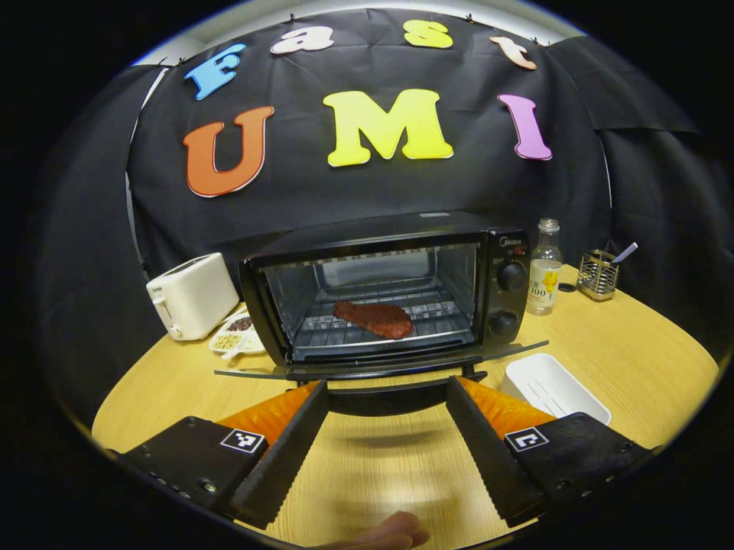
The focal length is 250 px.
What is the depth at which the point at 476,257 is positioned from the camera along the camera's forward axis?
0.774 ft

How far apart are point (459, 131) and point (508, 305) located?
54.3cm

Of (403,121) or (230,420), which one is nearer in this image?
(230,420)

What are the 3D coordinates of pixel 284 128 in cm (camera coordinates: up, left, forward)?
(42.9, 22.4, 50.0)

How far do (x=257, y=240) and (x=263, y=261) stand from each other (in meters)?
0.379

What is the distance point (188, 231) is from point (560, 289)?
0.957 m

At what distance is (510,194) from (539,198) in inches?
4.25

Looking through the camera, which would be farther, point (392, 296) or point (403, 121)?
point (403, 121)

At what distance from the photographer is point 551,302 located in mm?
324

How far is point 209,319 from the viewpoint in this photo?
0.421 meters

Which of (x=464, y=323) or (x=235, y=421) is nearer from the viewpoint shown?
(x=235, y=421)

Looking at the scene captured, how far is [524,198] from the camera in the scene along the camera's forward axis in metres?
0.544

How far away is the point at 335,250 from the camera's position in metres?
0.232

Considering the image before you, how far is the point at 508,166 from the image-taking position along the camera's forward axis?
20.41 inches

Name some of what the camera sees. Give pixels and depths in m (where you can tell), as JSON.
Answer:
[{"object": "tabletop", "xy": [637, 359]}, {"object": "clear bottle", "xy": [545, 267]}, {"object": "empty white tray", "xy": [553, 386], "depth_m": 0.186}, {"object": "electric oven", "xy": [393, 298], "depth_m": 0.398}, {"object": "wire rack", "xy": [431, 313]}, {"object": "white toaster", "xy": [193, 296], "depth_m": 0.387}]

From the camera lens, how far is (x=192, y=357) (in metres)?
0.344

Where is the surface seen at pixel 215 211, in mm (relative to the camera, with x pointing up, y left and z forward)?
(192, 407, 541)

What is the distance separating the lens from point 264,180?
53.2 centimetres
